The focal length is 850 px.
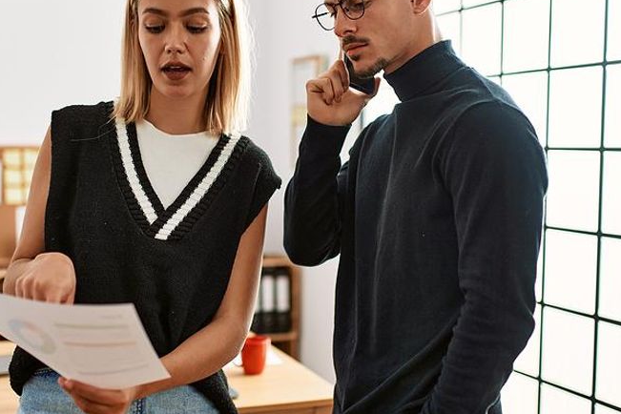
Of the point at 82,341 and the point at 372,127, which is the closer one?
the point at 82,341

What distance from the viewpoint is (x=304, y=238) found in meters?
1.58

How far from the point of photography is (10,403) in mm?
2178

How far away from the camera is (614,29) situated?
2.57 m

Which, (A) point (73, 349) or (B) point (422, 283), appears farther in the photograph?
(B) point (422, 283)

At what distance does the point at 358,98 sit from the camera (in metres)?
1.56

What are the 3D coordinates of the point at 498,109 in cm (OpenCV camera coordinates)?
(29, -15, 133)

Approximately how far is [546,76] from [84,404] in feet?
6.98

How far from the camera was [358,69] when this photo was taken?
150 cm

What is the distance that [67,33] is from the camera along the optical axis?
180 inches

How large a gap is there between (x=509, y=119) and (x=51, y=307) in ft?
2.42

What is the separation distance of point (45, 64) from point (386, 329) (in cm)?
362

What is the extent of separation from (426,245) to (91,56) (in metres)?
3.66

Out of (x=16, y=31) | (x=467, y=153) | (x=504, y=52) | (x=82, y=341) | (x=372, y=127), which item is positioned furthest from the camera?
(x=16, y=31)

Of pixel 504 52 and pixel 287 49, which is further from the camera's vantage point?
pixel 287 49

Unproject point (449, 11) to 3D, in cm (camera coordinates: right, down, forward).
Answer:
(55, -77, 343)

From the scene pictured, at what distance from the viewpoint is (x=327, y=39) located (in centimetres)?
421

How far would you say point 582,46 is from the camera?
2703mm

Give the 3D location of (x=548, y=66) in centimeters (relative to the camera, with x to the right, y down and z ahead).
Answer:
(78, -46, 285)

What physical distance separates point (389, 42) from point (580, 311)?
1.56 metres

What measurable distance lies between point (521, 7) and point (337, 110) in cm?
168

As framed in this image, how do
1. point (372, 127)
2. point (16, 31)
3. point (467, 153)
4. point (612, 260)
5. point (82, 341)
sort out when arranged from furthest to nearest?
point (16, 31), point (612, 260), point (372, 127), point (467, 153), point (82, 341)

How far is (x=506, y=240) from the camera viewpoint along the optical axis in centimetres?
126
